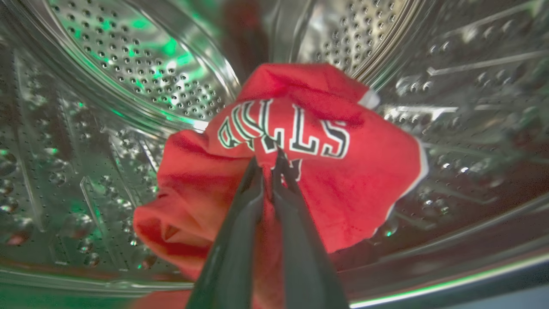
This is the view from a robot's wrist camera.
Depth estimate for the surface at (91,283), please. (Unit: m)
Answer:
About 0.133m.
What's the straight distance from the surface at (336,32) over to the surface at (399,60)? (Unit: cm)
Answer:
About 11.0cm.
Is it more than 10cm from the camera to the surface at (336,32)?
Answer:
Yes.
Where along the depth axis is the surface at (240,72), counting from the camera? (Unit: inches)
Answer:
About 12.6in.
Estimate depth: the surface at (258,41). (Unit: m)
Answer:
About 0.295m.
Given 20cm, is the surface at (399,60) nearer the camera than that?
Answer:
No.
